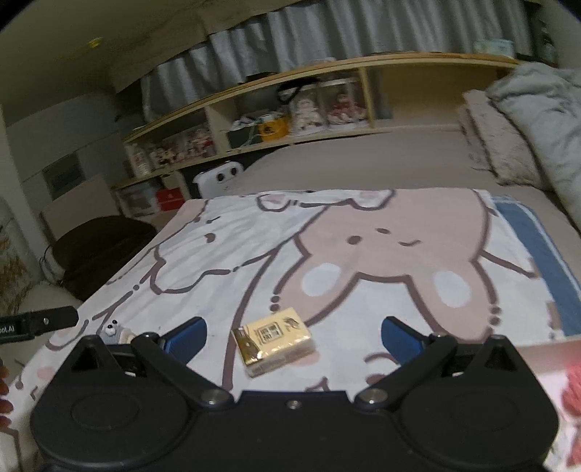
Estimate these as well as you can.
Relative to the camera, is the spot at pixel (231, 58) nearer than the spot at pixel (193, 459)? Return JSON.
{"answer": false}
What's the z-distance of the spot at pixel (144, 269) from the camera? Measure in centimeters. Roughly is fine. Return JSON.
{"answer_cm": 46}
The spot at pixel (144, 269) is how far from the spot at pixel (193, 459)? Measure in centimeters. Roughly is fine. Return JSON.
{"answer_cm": 50}
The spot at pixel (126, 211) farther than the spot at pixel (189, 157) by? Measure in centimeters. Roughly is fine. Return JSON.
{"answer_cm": 32}
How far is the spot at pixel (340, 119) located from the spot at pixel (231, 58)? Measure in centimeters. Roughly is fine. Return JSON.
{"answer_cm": 75}
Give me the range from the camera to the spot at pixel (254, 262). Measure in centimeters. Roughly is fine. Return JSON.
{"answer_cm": 42}
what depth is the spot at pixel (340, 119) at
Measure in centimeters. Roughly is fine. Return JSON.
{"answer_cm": 101}
